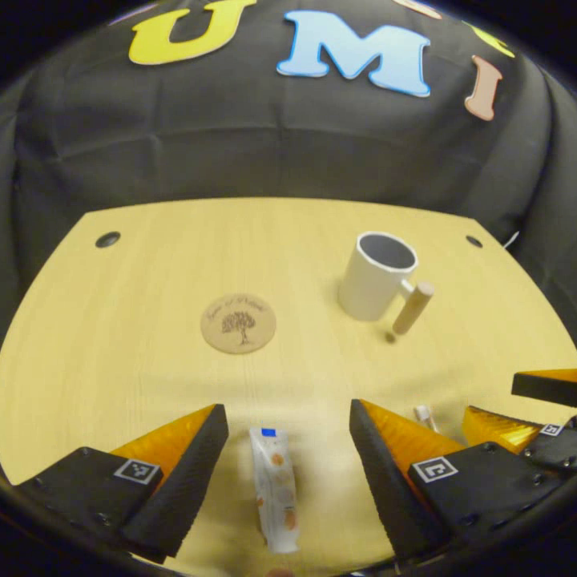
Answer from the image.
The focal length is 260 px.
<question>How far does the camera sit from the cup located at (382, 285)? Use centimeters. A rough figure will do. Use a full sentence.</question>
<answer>Seen from the camera, the cup located at (382, 285) lies at a depth of 27 cm.</answer>
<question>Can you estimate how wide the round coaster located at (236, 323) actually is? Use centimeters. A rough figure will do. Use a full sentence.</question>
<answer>The breadth of the round coaster located at (236, 323) is about 9 cm.</answer>
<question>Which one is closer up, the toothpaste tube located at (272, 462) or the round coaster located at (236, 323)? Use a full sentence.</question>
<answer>Of the toothpaste tube located at (272, 462) and the round coaster located at (236, 323), the lower depth value goes to the toothpaste tube.</answer>
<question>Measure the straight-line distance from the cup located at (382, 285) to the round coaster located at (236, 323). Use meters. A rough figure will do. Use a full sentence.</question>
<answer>The direct distance between the cup located at (382, 285) and the round coaster located at (236, 323) works out to 0.18 m.</answer>
